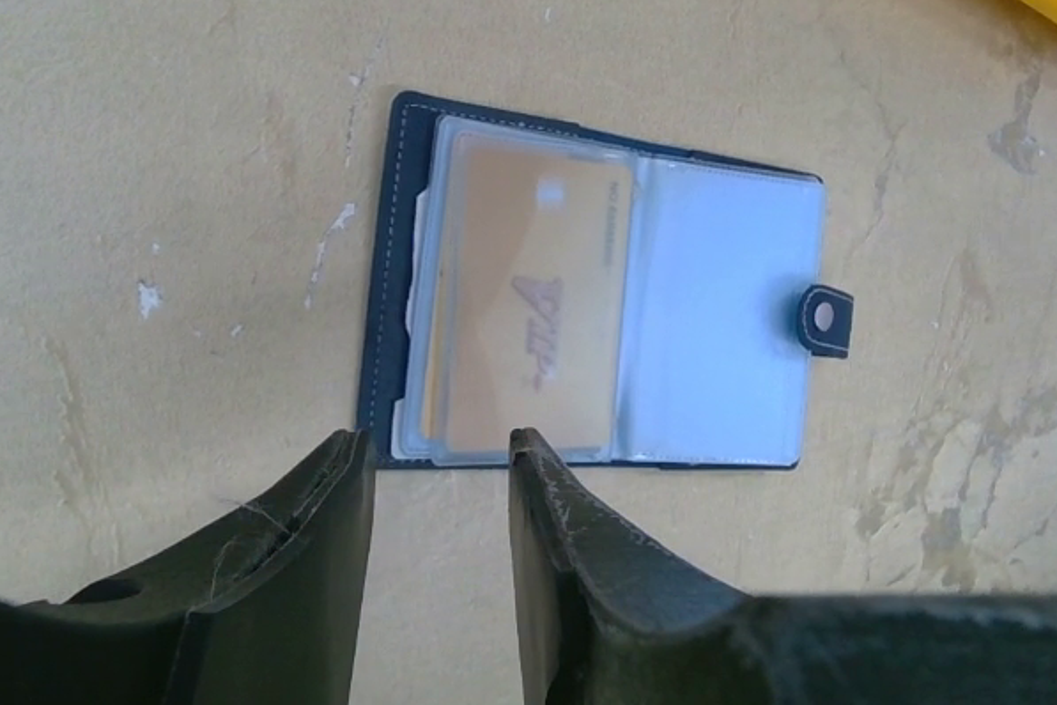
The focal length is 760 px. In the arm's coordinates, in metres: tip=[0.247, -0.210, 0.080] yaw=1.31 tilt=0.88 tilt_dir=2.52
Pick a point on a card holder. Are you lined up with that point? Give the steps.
Card holder: pixel (595, 259)
Spot straight below the gripper: (353, 402)
Error right in the image ≈ 0.070 m
Error up in the image ≈ 0.040 m
Image right, in the arm's axes = (cos(yaw), sin(yaw)) = (cos(1.31), sin(1.31)) = (0.258, 0.966)
Image up, in the arm's axes = (-sin(yaw), cos(yaw)) = (-0.966, 0.258)
Move = error right * image right + error up * image up = 0.070 * (0.258, 0.966) + 0.040 * (-0.966, 0.258) = (-0.021, 0.078) m
Target = tip + move = (0.247, -0.210) + (-0.021, 0.078) = (0.226, -0.132) m
Distance to move = sqrt((-0.021)^2 + 0.078^2) = 0.081 m
Lined up (within 0.02 m)? 0.081 >= 0.02, so no
